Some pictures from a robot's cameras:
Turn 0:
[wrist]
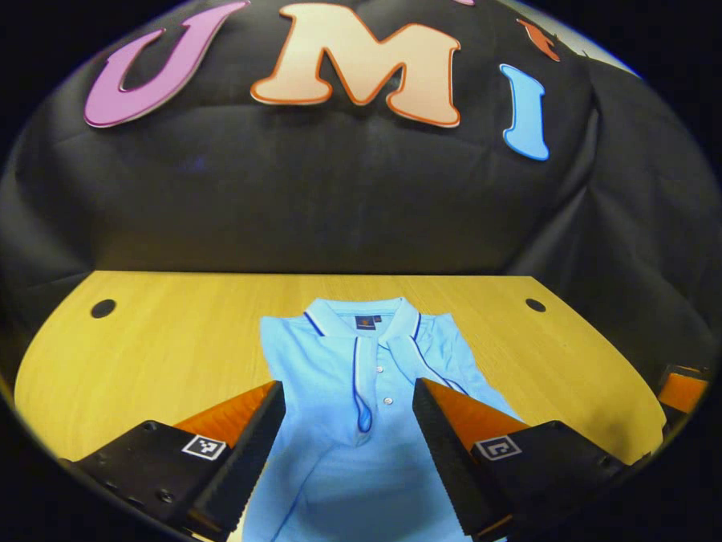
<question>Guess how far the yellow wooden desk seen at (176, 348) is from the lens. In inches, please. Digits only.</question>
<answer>9.0</answer>
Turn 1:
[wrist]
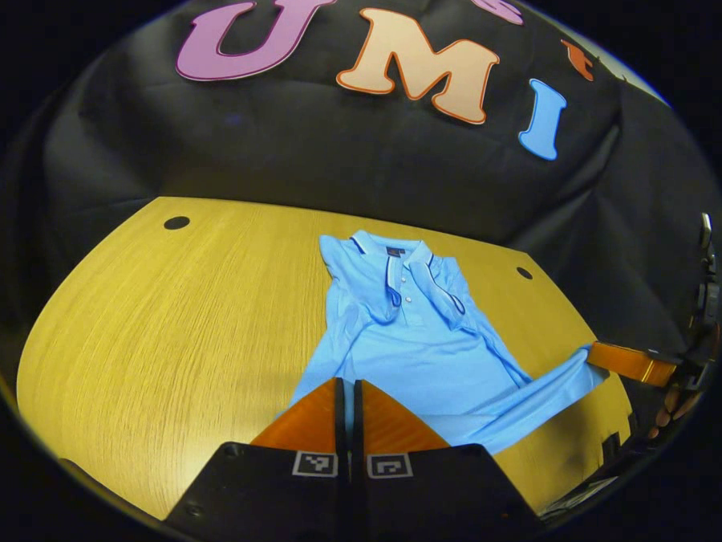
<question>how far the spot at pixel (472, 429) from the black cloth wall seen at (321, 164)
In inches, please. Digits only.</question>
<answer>21.6</answer>
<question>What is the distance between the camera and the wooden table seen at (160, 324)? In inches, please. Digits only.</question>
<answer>8.8</answer>
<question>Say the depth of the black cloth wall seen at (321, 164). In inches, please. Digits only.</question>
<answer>19.0</answer>
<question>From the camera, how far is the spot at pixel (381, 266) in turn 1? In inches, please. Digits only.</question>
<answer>16.5</answer>
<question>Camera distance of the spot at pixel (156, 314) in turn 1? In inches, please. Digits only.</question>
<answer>9.2</answer>
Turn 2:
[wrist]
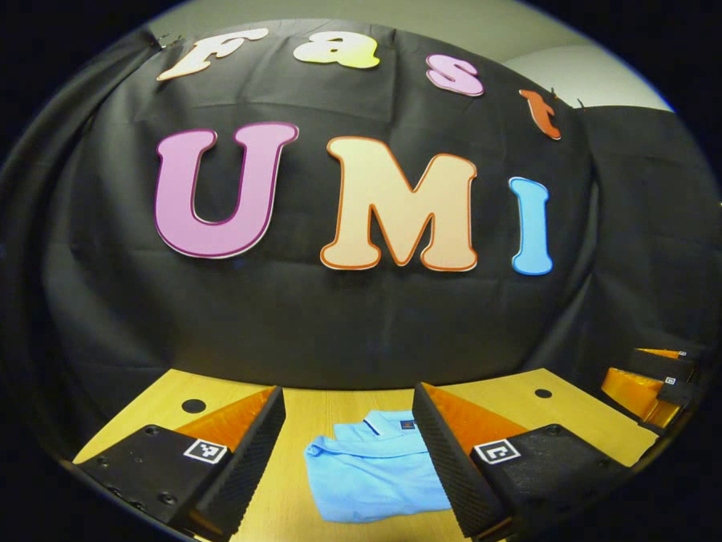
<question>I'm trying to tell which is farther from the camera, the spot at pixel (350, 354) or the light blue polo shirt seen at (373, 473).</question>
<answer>spot at pixel (350, 354)</answer>
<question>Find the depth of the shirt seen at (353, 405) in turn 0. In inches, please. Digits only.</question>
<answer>8.0</answer>
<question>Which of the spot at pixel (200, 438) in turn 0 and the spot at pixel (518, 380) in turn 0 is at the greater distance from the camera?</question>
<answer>spot at pixel (518, 380) in turn 0</answer>
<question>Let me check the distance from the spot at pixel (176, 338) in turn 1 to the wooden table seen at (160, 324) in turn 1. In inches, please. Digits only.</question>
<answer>1.3</answer>
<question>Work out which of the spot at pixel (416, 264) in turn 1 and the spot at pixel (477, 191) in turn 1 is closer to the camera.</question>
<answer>spot at pixel (416, 264) in turn 1</answer>
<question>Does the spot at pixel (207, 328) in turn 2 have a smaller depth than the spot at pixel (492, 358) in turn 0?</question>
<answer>No</answer>
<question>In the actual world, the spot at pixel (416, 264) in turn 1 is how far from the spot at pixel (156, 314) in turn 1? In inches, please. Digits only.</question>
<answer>15.6</answer>
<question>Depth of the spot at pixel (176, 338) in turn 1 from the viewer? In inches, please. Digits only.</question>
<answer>8.6</answer>
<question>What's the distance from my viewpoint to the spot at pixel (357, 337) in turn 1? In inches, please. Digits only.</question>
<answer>11.2</answer>
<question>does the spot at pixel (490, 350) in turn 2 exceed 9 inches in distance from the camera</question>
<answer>Yes</answer>
